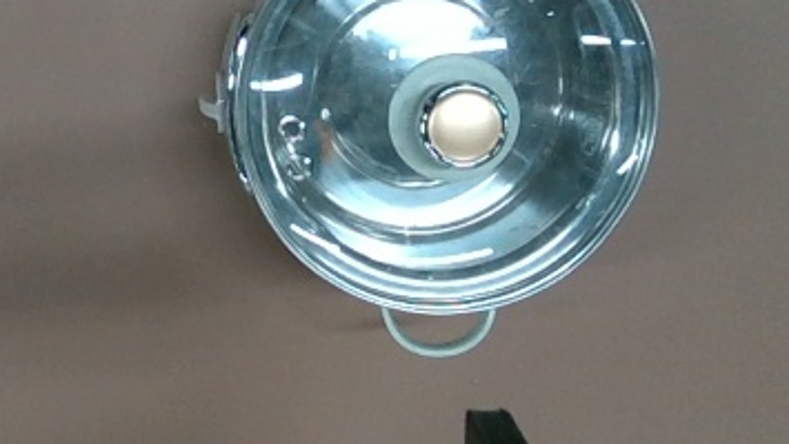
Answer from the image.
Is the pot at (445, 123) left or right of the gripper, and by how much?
right by 103 mm

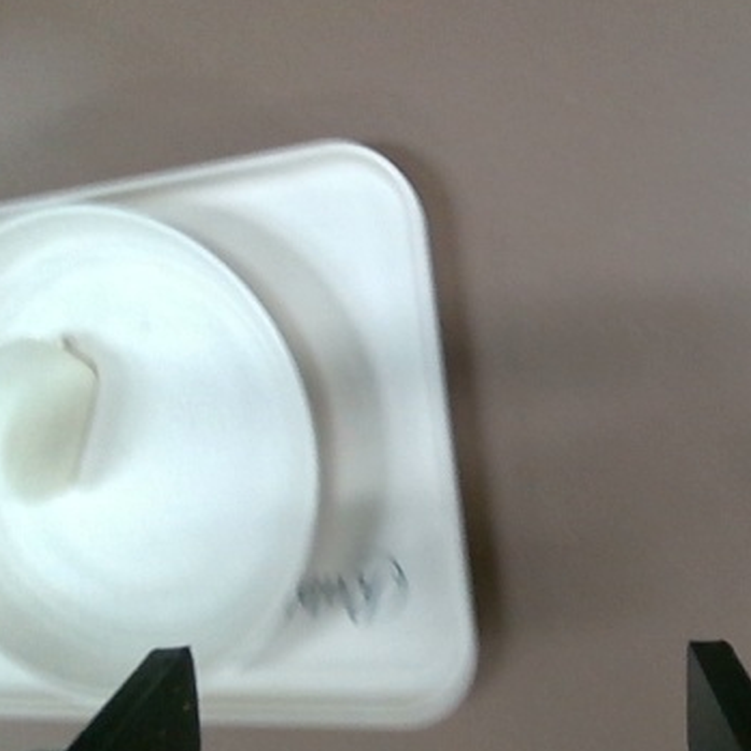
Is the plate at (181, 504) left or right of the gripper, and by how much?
left by 117 mm

